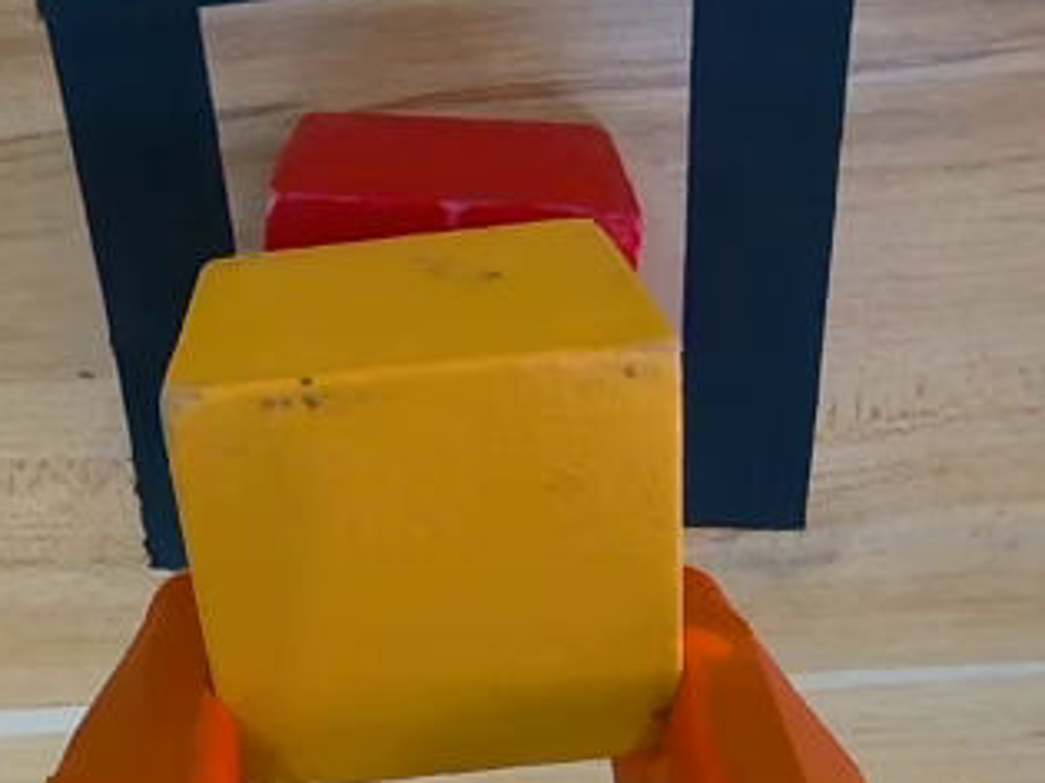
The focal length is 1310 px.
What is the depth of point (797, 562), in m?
0.203
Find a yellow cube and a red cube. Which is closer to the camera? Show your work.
Yellow cube: at (422, 496), depth ≈ 10.9 cm
Red cube: at (449, 180), depth ≈ 14.1 cm
Comparison: 10.9 < 14.1
Answer: yellow cube
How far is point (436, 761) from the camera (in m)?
0.122
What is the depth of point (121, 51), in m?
0.168
